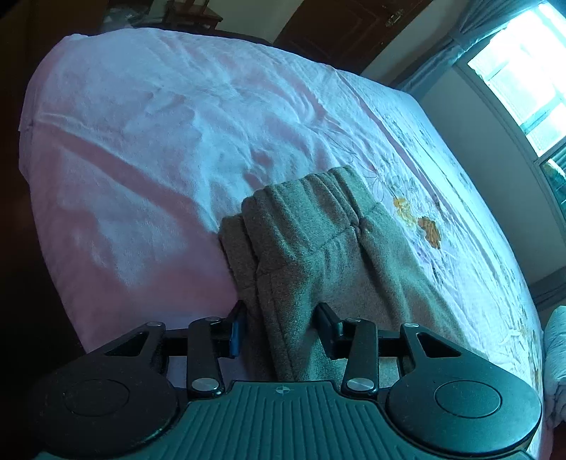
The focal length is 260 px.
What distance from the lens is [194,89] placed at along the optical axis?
8.44 inches

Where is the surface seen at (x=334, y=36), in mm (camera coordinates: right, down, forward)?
(393, -1588, 1538)

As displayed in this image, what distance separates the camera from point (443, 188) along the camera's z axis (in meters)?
0.563

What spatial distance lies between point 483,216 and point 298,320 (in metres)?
1.005

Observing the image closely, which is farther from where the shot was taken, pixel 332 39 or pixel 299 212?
pixel 332 39

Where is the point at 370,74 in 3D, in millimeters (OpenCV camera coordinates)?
(623, -1202, 1516)

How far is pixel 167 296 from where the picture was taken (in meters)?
0.127

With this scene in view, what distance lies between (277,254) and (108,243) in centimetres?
9.4

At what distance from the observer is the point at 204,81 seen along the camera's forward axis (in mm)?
233

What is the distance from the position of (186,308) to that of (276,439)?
0.099 m

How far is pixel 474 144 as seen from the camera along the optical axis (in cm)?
126.5

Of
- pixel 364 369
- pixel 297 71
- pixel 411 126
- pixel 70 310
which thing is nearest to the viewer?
pixel 364 369

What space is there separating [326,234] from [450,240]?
15.05 inches

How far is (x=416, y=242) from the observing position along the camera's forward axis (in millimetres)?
330

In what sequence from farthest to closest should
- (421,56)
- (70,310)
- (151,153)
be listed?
(421,56) → (151,153) → (70,310)

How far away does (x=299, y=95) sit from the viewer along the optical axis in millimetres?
339

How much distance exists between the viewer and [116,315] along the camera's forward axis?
11.4cm

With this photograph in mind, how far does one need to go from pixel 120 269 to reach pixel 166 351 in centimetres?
6.3

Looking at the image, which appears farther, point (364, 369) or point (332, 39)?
point (332, 39)

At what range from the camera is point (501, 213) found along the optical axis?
4.210 ft

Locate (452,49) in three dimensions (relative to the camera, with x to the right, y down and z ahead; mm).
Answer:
(1007, -1158, 996)

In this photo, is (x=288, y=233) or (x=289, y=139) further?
(x=289, y=139)

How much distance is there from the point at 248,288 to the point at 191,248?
0.131ft
